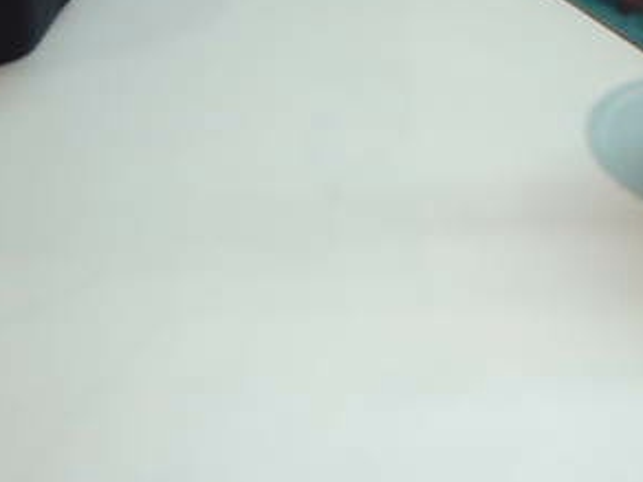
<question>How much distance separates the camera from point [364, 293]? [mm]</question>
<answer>301 millimetres</answer>
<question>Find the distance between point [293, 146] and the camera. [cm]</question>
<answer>35.9 centimetres</answer>
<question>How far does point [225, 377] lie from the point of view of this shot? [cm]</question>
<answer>27.7 centimetres</answer>
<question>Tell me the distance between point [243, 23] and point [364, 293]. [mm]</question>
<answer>173 millimetres</answer>
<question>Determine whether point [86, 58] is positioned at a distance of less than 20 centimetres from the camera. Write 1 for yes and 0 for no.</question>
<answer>0</answer>
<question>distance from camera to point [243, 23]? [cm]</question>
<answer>42.8 centimetres</answer>
